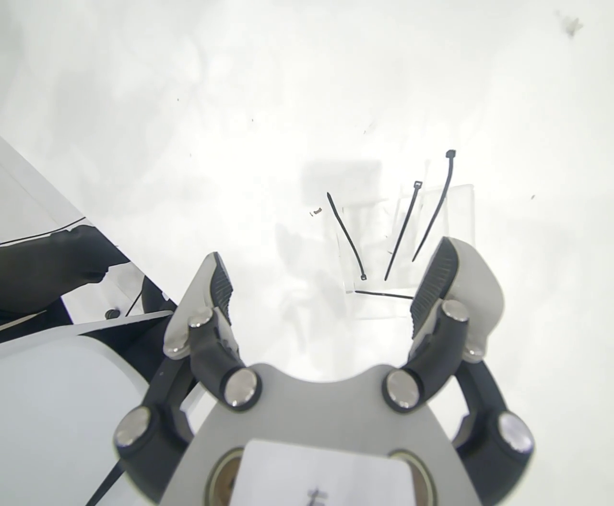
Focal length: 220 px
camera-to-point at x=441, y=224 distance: 18 cm
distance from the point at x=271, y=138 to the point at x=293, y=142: 2 cm
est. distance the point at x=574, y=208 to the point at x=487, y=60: 13 cm
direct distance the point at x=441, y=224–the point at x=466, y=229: 2 cm
